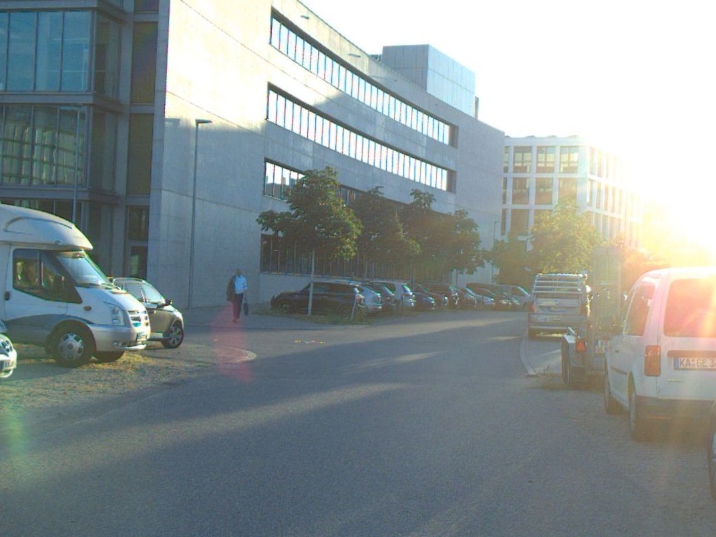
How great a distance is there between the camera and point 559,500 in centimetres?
807

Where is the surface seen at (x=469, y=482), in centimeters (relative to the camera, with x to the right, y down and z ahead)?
(92, 168, 885)

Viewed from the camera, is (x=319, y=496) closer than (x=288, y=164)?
Yes

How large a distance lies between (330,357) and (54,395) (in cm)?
1015

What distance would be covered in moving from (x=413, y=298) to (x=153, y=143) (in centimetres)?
1576

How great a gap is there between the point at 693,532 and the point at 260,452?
14.7ft

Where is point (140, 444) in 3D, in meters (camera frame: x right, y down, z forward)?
(-2.13, 1.65, 10.67)

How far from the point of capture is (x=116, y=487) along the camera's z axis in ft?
27.6

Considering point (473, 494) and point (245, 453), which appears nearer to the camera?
point (473, 494)

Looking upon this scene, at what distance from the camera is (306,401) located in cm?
1504

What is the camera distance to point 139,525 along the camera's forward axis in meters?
7.06

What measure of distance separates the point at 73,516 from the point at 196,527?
929 millimetres

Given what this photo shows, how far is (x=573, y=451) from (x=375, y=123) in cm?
6044

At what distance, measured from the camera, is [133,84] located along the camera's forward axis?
142 ft

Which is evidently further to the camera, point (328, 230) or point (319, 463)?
point (328, 230)

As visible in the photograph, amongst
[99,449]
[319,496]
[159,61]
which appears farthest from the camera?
[159,61]

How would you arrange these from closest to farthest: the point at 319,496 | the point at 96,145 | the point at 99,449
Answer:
the point at 319,496 → the point at 99,449 → the point at 96,145

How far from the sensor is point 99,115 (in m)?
43.6

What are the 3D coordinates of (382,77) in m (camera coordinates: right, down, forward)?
(1.61, -11.99, 70.96)

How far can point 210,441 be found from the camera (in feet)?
36.5

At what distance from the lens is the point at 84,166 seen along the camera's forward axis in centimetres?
4147

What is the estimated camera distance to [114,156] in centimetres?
4348

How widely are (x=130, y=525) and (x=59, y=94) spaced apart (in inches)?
1459
